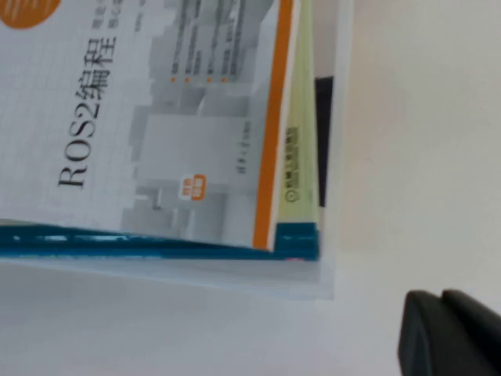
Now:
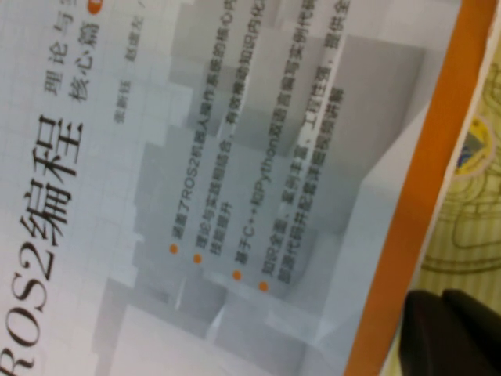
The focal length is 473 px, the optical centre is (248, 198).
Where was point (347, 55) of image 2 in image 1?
out of view
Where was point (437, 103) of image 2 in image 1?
out of view
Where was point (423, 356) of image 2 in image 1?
on the gripper
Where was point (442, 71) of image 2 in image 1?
out of view
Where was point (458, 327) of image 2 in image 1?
on the gripper
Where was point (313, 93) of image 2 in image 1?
out of view
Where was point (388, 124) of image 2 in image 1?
out of view
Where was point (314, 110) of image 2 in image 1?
out of view
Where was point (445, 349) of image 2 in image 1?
on the gripper
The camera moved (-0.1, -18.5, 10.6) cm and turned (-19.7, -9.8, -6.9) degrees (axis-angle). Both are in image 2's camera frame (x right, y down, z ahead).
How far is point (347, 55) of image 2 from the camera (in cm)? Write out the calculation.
Same point in image 1: out of view, so can't triangulate
Depth by eye: about 11.1 cm
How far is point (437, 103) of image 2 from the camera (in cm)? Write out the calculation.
Same point in image 1: out of view, so can't triangulate
Depth by eye: about 10.6 cm
